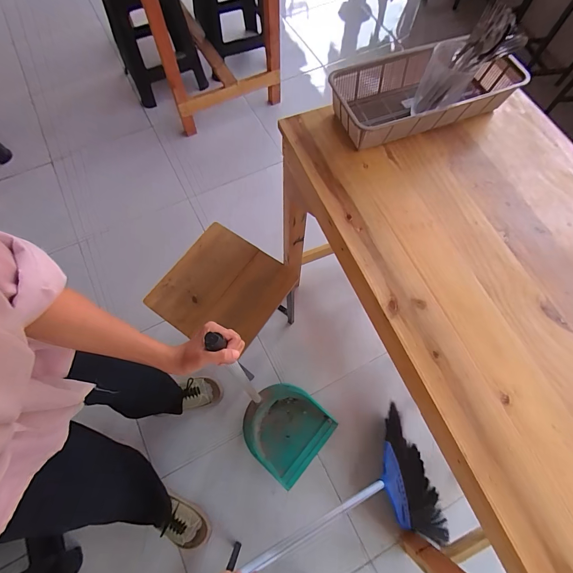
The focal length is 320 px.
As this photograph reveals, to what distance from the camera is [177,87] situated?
131.4 cm

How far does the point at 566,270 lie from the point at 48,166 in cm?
195.5

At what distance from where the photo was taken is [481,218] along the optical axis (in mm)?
536

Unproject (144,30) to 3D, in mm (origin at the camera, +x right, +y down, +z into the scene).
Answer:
(-651, -1173, 1468)

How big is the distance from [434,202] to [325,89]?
1471mm

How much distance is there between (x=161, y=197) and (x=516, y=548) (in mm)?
1552

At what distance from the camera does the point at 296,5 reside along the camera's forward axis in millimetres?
2213

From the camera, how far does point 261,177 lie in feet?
4.80

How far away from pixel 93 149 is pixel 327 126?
5.020 ft

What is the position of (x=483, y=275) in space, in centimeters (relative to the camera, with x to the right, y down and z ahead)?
(30.6, -1.6, 49.9)

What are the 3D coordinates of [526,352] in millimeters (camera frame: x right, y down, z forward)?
(341, 94, 457)

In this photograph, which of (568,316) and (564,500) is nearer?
(564,500)

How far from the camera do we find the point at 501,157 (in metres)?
0.59

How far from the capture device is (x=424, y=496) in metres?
1.02

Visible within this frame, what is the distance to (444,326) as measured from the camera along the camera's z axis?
470 millimetres

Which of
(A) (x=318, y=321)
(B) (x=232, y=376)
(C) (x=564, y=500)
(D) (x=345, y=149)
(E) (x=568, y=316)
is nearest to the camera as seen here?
(C) (x=564, y=500)

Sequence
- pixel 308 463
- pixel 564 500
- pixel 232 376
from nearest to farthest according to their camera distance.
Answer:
pixel 564 500 → pixel 308 463 → pixel 232 376

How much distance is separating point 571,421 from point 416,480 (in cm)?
76.2

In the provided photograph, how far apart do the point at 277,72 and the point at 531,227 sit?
4.543ft

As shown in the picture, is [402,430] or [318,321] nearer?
[402,430]

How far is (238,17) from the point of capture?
67.74 inches

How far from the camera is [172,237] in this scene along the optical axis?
1438mm

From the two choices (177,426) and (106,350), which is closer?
(106,350)
